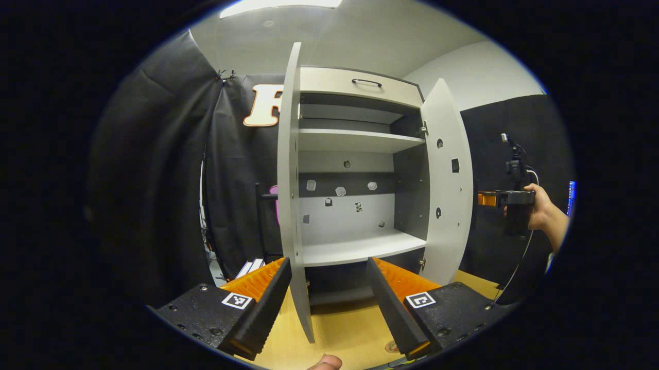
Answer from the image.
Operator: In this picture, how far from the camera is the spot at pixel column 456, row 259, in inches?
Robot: Close to 13.4 inches.
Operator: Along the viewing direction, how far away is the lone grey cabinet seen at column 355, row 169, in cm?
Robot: The lone grey cabinet seen at column 355, row 169 sits about 73.2 centimeters away.
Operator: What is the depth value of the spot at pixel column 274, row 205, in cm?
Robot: Maybe 76.1 centimeters.
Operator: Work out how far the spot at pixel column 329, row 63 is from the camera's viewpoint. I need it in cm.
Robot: Its depth is about 157.2 centimeters.
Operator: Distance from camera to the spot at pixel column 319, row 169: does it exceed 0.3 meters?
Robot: Yep.
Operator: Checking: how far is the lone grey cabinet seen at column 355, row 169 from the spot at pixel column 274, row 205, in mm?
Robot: It's about 428 millimeters.
